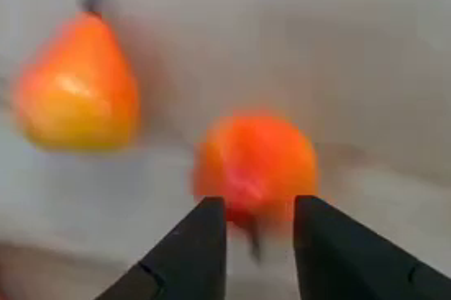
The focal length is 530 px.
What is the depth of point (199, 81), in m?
0.140
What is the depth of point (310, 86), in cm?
13.4
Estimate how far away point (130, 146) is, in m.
0.150
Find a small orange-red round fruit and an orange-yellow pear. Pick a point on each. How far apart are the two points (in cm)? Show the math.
Small orange-red round fruit: pixel (256, 154), depth ~ 12.7 cm
Orange-yellow pear: pixel (77, 107), depth ~ 12.0 cm
Offset in the image plane ~ 4.2 cm
Depth offset = 12.7 - 12.0 = 0.7 cm
Distance = sqrt(offset in the image plane**2 + depth offset**2) = sqrt(4.2**2 + 0.7**2) = 4.3 cm
